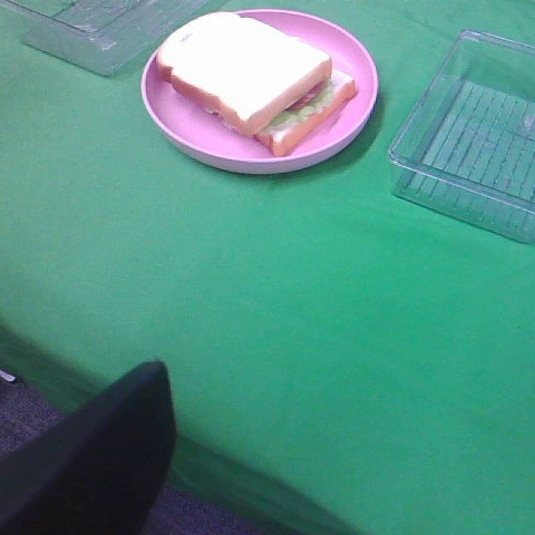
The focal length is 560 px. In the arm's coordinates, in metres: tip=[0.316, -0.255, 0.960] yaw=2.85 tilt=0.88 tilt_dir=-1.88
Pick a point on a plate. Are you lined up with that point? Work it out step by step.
Plate: pixel (192, 128)
Spot straight below the gripper: (329, 502)
Error right in the image ≈ -0.124 m
Error up in the image ≈ 0.297 m
Image right, in the arm's axes = (cos(yaw), sin(yaw)) = (cos(2.85), sin(2.85)) = (-0.958, 0.287)
Image up, in the arm's axes = (-sin(yaw), cos(yaw)) = (-0.287, -0.958)
Move = error right × image right + error up × image up = -0.124 × (-0.958, 0.287) + 0.297 × (-0.287, -0.958) = (0.034, -0.320) m
Goal = tip + move = (0.316, -0.255) + (0.034, -0.320) = (0.350, -0.575) m
Distance to move = √(0.034² + (-0.320)²) = 0.322 m
Lined up (within 0.02 m)? 0.322 ≥ 0.02, so no
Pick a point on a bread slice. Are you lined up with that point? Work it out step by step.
Bread slice: pixel (246, 71)
Spot straight below the gripper: (329, 502)
Error right in the image ≈ -0.078 m
Error up in the image ≈ 0.344 m
Image right, in the arm's axes = (cos(yaw), sin(yaw)) = (cos(2.85), sin(2.85)) = (-0.958, 0.287)
Image up, in the arm's axes = (-sin(yaw), cos(yaw)) = (-0.287, -0.958)
Move = error right × image right + error up × image up = -0.078 × (-0.958, 0.287) + 0.344 × (-0.287, -0.958) = (-0.024, -0.352) m
Goal = tip + move = (0.316, -0.255) + (-0.024, -0.352) = (0.292, -0.607) m
Distance to move = √((-0.024)² + (-0.352)²) = 0.353 m
Lined up (within 0.02 m)? 0.353 ≥ 0.02, so no
